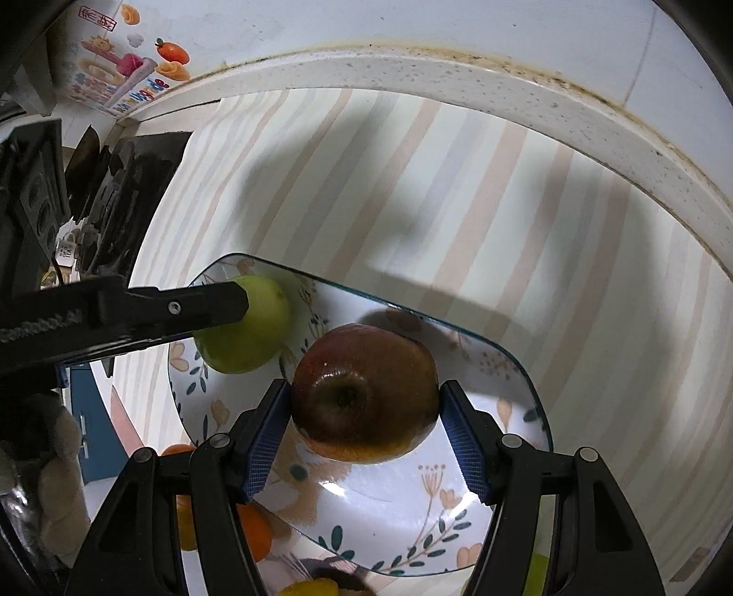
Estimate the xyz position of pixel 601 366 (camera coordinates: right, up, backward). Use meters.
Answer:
(0.132, -0.031, -0.115)

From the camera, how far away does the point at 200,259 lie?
0.232 meters

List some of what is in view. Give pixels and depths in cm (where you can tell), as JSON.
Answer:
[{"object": "green apple", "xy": [257, 335], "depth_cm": 13.7}, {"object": "black appliance", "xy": [115, 193]}, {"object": "yellow fruit", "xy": [312, 587]}]

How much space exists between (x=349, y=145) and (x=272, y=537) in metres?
0.328

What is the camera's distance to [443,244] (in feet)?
0.510

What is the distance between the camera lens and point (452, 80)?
134 mm

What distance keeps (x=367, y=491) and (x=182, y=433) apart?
0.206 metres

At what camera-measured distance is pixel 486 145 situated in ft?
0.487

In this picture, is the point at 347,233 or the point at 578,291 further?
the point at 347,233

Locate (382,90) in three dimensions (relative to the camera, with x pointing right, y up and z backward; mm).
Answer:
(14, 178, -177)

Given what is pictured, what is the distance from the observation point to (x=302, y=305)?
167 millimetres

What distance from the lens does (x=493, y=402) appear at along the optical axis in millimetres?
123

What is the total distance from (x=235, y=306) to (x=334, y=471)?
11.7 cm

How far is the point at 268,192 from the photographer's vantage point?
0.682ft

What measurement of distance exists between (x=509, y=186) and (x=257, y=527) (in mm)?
295

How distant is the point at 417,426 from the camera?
97mm

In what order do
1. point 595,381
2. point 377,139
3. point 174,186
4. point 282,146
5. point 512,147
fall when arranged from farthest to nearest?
1. point 174,186
2. point 282,146
3. point 377,139
4. point 512,147
5. point 595,381

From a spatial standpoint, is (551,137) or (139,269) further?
(139,269)
